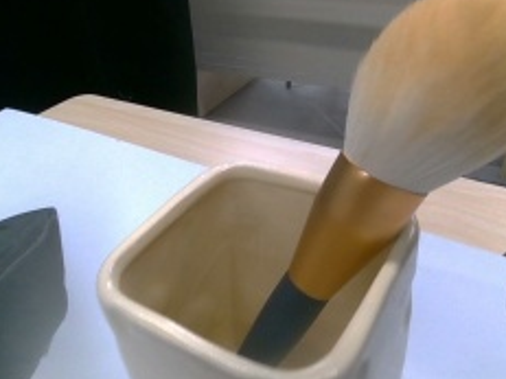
Operator: Which image direction, left or right, takes a centred tool toward the copper ferrule?
Robot: right
Operator: After a horizontal flip of this frame, like a selfie preview, where would the copper ferrule appear: left or right?
Robot: left
Operator: Measuring distance in pixels from the image's bottom edge, which of the cup or the copper ferrule is closer?
Robot: the cup
